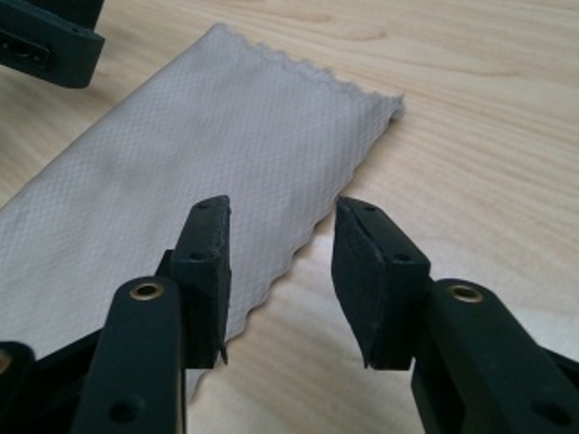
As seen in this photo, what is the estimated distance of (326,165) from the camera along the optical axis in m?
0.171

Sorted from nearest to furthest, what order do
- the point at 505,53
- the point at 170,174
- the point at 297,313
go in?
the point at 297,313, the point at 170,174, the point at 505,53

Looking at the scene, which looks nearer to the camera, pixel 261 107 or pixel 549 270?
pixel 549 270

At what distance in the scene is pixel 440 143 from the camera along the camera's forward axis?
173 mm

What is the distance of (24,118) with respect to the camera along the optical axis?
202 mm

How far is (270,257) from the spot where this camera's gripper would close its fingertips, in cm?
4.0

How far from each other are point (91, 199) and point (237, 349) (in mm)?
96

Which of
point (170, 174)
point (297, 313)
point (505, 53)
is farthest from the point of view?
point (505, 53)

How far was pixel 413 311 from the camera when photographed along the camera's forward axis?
71mm

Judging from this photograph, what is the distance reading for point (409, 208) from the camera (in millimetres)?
159

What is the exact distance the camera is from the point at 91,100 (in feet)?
0.674

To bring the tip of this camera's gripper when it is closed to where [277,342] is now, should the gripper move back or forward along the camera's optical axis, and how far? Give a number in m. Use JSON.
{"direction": "forward", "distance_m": 0.024}

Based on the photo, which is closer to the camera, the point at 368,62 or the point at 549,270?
the point at 549,270

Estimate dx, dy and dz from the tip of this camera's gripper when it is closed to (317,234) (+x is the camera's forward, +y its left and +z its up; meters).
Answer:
(0.043, -0.013, 0.000)

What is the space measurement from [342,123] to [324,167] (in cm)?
2.6

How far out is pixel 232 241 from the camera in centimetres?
15.6

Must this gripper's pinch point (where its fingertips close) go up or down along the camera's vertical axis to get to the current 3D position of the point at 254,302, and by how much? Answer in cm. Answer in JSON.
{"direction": "down", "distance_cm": 2.5}

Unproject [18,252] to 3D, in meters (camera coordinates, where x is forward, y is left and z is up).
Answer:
(0.160, 0.118, -0.015)

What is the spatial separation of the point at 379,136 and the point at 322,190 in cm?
3.7

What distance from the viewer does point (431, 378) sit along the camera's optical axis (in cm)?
6.8

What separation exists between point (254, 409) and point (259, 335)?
2.4cm

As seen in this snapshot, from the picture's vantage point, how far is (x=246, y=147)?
18.0 centimetres

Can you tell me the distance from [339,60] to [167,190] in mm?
110

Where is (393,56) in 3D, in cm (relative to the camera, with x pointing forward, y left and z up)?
(20.2, -5.1, 8.0)

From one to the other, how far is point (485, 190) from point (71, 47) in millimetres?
168

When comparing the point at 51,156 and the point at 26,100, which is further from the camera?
the point at 26,100

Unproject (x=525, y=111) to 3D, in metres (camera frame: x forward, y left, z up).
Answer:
(0.179, -0.101, 0.046)
